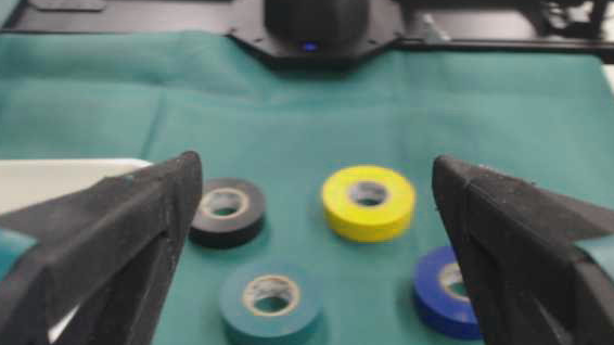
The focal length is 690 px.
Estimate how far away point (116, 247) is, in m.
0.117
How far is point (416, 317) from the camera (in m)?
0.493
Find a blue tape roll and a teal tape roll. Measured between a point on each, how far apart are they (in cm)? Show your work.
Blue tape roll: at (445, 310), depth ≈ 47.7 cm
Teal tape roll: at (269, 298), depth ≈ 50.5 cm
Difference in the image plane ≈ 12.3 cm
Depth difference = 50.5 - 47.7 = 2.8 cm
Distance = √(difference in the image plane² + depth difference²) = √(12.3² + 2.8²) = 12.6 cm
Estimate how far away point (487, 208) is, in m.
0.132
